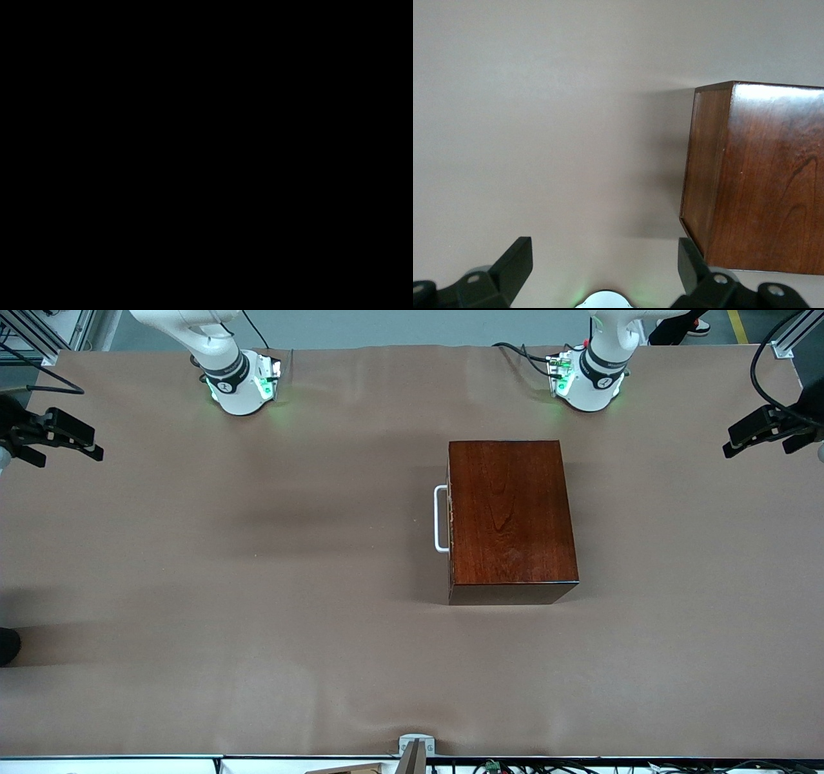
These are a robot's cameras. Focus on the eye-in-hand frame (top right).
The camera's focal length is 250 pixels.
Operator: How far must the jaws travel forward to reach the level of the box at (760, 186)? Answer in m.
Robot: 0.272 m
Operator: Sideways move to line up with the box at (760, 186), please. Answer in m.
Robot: right by 0.256 m
